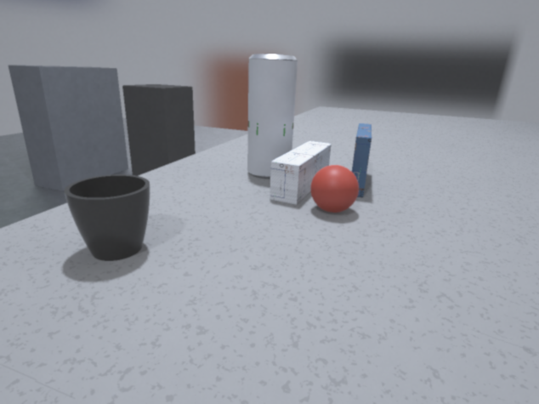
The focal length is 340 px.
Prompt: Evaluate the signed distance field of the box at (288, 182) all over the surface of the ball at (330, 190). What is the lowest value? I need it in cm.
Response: 1.2 centimeters

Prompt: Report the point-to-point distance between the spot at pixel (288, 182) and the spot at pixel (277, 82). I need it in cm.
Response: 11.3 centimeters

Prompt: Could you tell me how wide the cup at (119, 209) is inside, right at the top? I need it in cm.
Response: 4.4 centimeters

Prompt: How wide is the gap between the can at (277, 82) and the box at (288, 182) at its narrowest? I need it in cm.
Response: 1.1 centimeters

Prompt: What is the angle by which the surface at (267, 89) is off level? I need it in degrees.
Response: 90°

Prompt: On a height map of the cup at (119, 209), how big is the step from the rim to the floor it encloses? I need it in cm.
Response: 4.3 centimeters

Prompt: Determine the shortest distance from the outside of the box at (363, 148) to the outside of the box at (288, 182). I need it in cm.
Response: 2.9 centimeters

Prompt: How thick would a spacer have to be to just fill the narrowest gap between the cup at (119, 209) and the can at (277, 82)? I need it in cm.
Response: 16.9 centimeters

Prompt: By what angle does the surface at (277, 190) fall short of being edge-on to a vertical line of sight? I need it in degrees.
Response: 0°

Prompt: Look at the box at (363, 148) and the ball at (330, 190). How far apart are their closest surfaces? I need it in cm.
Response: 2.6 centimeters

